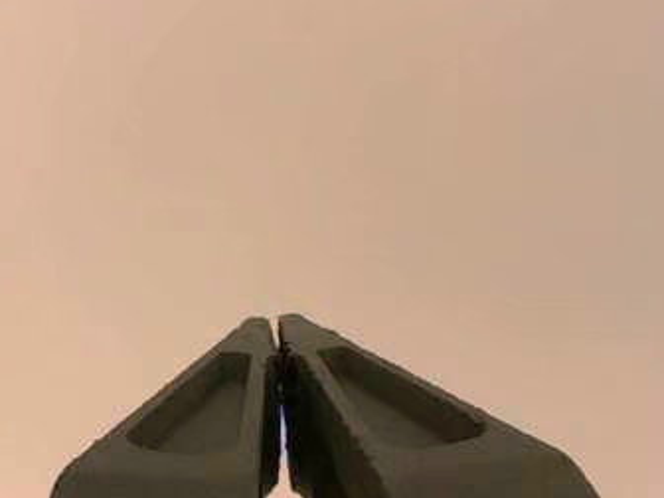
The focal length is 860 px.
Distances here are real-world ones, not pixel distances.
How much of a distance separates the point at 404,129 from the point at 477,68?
63mm

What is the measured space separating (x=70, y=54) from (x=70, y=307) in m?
0.19

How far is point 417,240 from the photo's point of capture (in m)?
0.63

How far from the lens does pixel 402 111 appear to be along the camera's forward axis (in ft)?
1.95

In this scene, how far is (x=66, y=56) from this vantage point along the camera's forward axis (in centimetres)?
56.3

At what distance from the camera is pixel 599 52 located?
591mm

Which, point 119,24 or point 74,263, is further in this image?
point 74,263

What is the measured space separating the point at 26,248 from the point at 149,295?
0.10 meters

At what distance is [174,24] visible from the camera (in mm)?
561

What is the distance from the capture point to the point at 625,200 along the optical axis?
630 millimetres

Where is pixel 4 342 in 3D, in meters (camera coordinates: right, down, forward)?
(-0.253, 0.073, 0.638)

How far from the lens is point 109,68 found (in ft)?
1.86

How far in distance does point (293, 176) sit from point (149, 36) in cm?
14.0

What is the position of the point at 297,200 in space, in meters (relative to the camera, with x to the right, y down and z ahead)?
(-0.026, -0.035, 0.612)

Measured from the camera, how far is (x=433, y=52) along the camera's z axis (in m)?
0.58

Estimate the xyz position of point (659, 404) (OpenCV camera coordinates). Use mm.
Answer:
(244, 116, 691)

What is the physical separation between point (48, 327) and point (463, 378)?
318 mm

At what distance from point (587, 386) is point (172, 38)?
40.3 cm

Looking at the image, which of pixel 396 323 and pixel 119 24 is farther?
pixel 396 323

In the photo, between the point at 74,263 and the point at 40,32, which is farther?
the point at 74,263

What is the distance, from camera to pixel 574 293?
0.65 m
